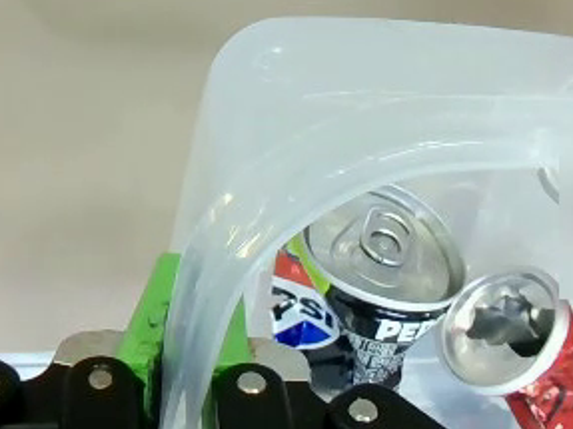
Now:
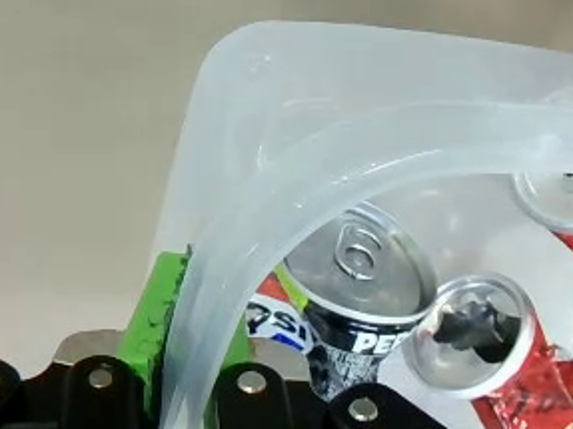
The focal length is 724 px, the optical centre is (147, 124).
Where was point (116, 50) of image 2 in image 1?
out of view
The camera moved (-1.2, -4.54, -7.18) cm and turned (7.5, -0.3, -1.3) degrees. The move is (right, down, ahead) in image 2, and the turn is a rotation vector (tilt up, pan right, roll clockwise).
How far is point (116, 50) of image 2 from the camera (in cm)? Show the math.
Match in image 1: out of view, so can't triangulate
Depth by eye ≈ 37.1 cm
